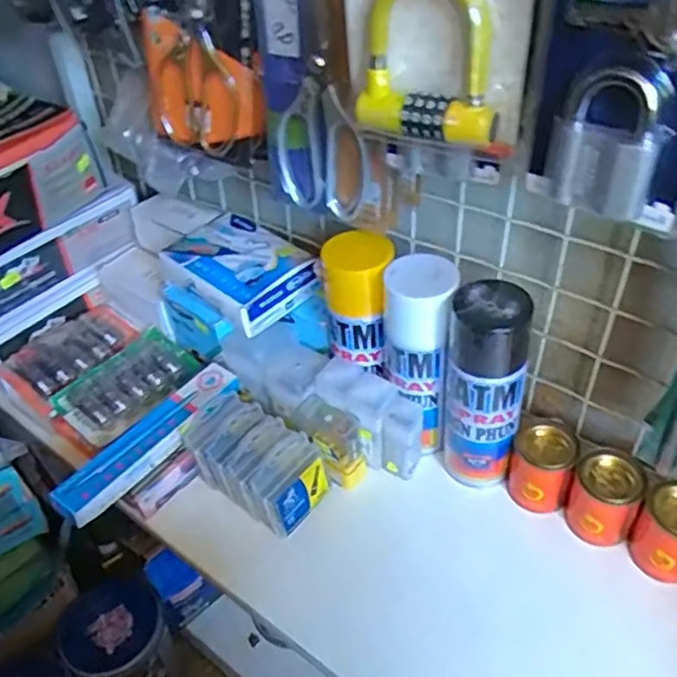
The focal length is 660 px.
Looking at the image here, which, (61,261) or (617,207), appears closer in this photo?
(617,207)

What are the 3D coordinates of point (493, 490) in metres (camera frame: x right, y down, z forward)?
(0.147, 0.144, 0.624)

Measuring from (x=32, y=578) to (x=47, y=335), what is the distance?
26.8 cm

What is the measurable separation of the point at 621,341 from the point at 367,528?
285 mm

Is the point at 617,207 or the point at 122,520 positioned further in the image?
the point at 122,520

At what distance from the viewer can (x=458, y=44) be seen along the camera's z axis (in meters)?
0.369

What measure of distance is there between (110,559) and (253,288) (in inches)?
17.82

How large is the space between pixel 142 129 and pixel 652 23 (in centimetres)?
53.6

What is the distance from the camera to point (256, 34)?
55.7 cm

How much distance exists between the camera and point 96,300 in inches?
30.82

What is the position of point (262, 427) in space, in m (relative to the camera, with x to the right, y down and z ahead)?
(-0.072, 0.084, 0.621)

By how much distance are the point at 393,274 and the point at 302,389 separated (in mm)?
149

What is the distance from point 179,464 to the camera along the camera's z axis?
0.633m

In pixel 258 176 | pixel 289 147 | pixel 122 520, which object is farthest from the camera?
pixel 122 520

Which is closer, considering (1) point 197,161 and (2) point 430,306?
(2) point 430,306

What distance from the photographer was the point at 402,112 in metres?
0.389

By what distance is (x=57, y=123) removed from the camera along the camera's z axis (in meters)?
0.705

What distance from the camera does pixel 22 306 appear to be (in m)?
0.726

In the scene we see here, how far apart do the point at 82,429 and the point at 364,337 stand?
304mm

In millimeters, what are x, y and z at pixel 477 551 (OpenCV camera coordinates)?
(130, 198, 611)

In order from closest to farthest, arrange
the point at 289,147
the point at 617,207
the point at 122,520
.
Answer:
the point at 617,207 < the point at 289,147 < the point at 122,520

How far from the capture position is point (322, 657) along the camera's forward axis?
588mm

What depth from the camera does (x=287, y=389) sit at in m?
0.630
